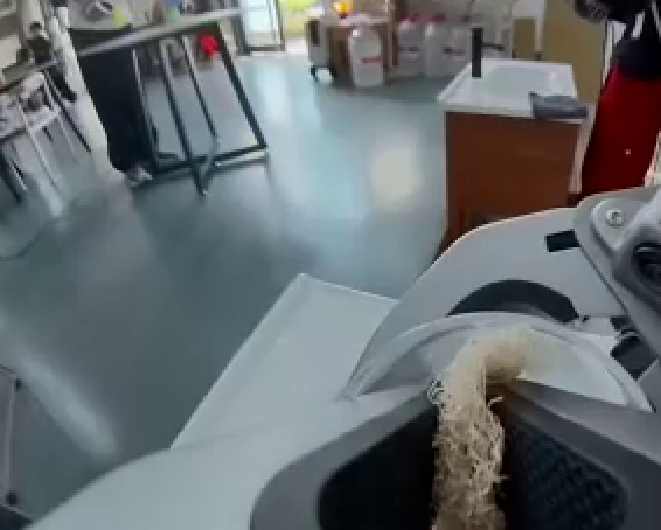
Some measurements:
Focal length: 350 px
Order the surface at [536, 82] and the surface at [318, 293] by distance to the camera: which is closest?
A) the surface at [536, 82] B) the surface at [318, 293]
B
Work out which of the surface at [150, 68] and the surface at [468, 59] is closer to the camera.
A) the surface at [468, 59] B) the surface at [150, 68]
A
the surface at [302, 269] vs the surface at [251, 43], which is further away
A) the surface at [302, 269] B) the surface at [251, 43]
B
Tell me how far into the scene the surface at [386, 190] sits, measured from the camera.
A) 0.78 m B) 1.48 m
B
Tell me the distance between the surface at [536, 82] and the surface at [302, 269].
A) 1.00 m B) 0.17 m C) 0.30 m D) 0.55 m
A
